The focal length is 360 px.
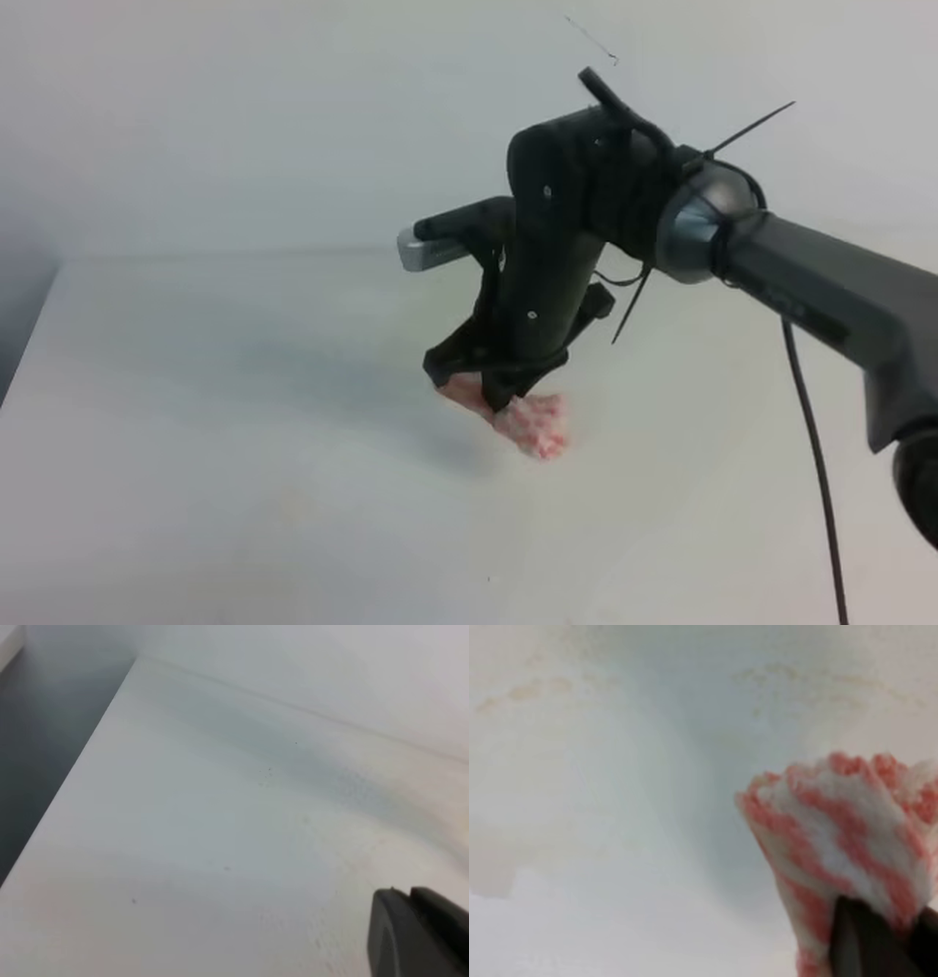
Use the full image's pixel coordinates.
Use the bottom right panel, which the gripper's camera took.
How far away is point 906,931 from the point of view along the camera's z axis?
8.2cm

